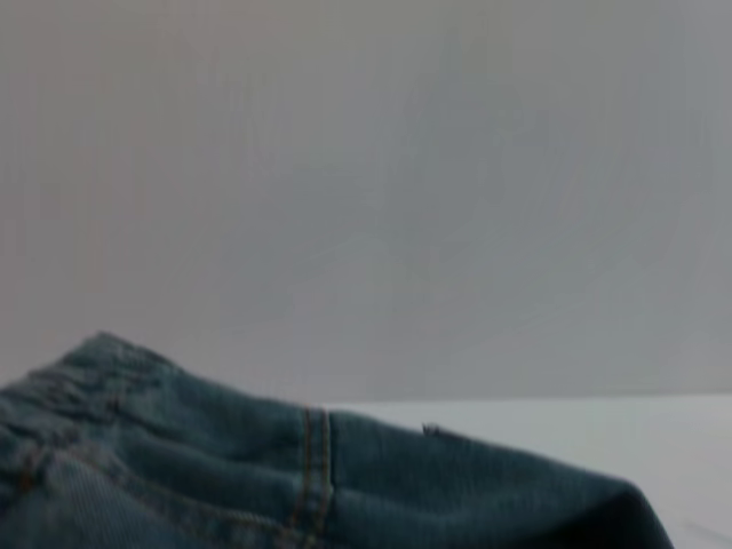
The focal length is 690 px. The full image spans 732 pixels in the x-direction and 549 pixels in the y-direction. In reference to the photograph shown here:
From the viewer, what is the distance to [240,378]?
1.523 ft

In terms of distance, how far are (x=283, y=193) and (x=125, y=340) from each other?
133mm

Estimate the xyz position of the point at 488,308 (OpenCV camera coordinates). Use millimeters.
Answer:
(98, 22, 525)

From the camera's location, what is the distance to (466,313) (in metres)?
0.519

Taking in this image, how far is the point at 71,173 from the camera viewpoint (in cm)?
39.5

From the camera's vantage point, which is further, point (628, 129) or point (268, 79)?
point (628, 129)

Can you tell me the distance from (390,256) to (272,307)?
0.293 feet

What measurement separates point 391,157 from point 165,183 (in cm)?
14.8

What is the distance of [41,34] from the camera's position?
1.222 ft

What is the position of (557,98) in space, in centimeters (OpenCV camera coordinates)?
(14.3, -12.9, 50.4)

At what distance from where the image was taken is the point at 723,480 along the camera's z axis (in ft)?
1.501

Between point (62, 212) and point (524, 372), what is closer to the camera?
point (62, 212)

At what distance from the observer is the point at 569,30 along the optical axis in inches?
19.45

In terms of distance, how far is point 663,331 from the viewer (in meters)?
0.598

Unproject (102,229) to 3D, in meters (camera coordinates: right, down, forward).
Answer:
(-0.149, -0.029, 0.409)

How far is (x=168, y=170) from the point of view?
16.33 inches

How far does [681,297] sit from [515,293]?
6.57 inches

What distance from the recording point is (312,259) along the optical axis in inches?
18.25

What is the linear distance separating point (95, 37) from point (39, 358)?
18.7cm

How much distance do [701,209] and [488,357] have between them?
222mm

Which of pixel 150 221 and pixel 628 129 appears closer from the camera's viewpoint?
pixel 150 221
